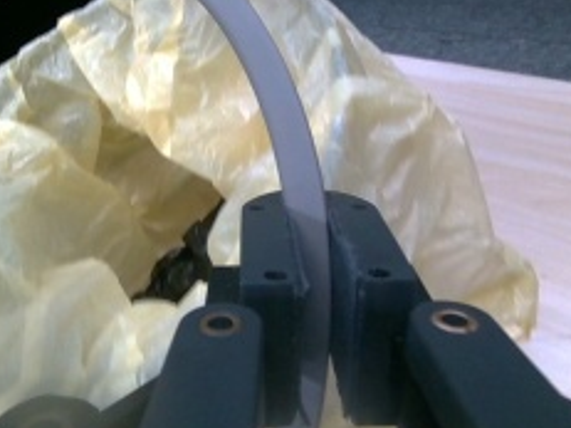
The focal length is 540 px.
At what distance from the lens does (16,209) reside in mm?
238

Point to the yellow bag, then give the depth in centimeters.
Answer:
(105, 216), 29.5 centimeters

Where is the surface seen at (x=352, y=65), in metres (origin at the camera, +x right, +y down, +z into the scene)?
(0.023, -0.052, 0.189)

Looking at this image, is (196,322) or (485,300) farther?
(485,300)

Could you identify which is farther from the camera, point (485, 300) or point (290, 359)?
point (485, 300)

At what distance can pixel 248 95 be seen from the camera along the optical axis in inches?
10.03

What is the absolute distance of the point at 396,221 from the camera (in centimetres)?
18.6

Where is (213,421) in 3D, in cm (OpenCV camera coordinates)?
(-0.7, 2.1, 5.4)

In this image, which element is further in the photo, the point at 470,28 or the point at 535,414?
the point at 470,28

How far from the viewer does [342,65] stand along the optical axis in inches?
7.42

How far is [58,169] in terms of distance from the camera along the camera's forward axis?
267 millimetres

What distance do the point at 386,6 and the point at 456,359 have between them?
61.92 inches

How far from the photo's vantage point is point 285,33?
213mm

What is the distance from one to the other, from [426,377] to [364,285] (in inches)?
0.62

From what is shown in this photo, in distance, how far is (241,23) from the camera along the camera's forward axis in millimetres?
113

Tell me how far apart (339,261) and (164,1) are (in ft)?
0.689

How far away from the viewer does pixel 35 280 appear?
224 millimetres

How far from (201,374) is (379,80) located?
14.7 cm
